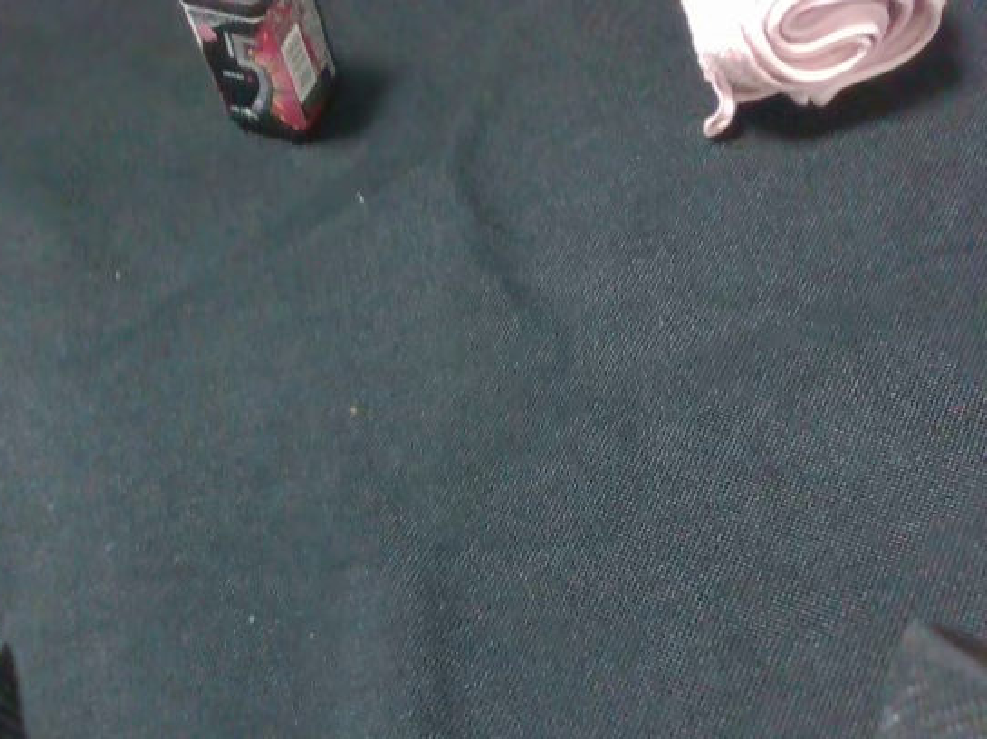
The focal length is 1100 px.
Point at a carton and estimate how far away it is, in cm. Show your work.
Location: (259, 62)
Opposite edges: (210, 70), (334, 70)
Size in pixels = 334 - 210 = 124 px
Real size ≈ 5.5 cm
Distance from the camera = focal length * real size / size in pixels = 1100 * 5.5 / 124 = 48.8 cm
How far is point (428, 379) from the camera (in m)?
0.424
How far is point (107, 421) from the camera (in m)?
0.440
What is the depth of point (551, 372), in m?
0.416
